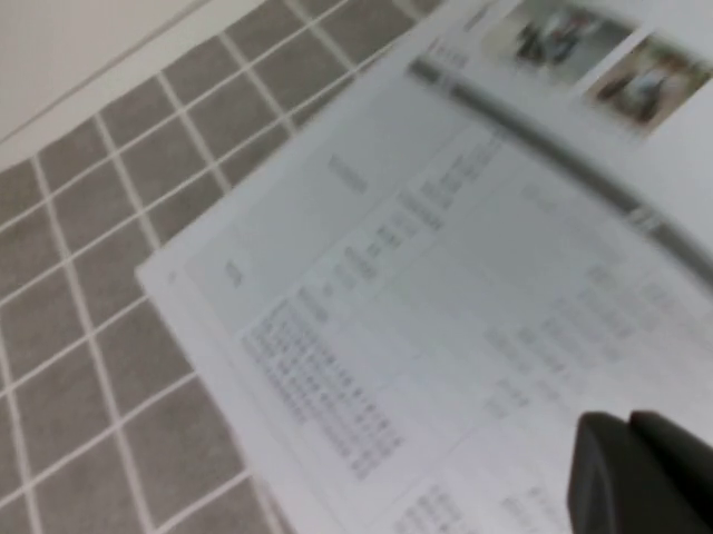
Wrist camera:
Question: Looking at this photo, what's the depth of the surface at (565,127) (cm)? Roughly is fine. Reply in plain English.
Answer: From the lens, the surface at (565,127) is about 24cm away.

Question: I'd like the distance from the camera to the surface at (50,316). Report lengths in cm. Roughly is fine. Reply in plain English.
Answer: In camera coordinates, the surface at (50,316) has a depth of 30cm.

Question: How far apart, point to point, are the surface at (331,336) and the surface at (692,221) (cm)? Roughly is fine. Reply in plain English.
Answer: In the real scene, the surface at (331,336) and the surface at (692,221) are separated by 12cm, point to point.

